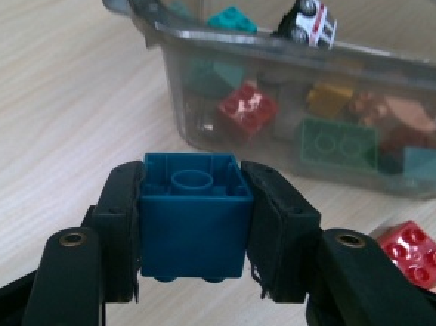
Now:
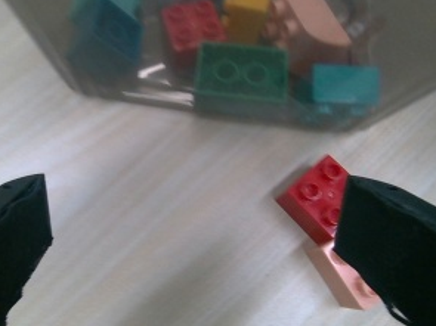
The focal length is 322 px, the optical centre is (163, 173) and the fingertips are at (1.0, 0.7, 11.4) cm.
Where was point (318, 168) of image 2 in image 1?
[404, 232]
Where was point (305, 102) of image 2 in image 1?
[388, 174]
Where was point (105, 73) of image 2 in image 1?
[216, 133]
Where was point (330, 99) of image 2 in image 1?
[417, 176]
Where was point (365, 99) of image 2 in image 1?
out of view
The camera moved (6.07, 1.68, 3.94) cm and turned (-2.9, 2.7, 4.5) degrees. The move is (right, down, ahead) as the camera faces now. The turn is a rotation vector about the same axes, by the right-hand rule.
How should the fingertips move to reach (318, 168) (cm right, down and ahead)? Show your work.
Match in image 1: (404, 232)
Lens distortion: small
Without the rotation = (404, 232) rotated by (2.9, -2.7, -4.5) degrees = (383, 196)
Parallax in x = 383 - 318 = 65 px
Pixels from centre = 383 - 163 = 220 px
Depth = (focal length * move right - pixels from centre * move ahead) / parallax = (322 * 6.07 - 220 * 3.94) / 65 = (1954.54 - 866.8) / 65 = 1087.74 / 65 = 16.7 cm
Right of the camera = (x - centre x) * depth / focal length = (318 - 163) * 16.7 / 322 = 8.0 cm
Down from the camera = (y - centre y) * depth / focal length = (168 - 173) * 16.7 / 322 = -0.3 cm
From the fingertips = (right, down, depth) - fingertips = (8.0, -0.3, 16.7) - (1.0, 0.7, 11.4) = (7.0, -1.0, 5.3) cm
Between the fingers? no
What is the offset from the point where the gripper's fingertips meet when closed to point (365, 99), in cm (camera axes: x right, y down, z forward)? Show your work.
Match in image 1: out of view, so can't triangulate
Estimated depth: about 14.7 cm
Right of the camera = (x - centre x) * depth / focal length = (365 - 163) * 14.7 / 322 = 9.2 cm
Down from the camera = (y - centre y) * depth / focal length = (99 - 173) * 14.7 / 322 = -3.4 cm
From the fingertips = (right, down, depth) - fingertips = (9.2, -3.4, 14.7) - (1.0, 0.7, 11.4) = (8.2, -4.1, 3.3) cm
Between the fingers? no
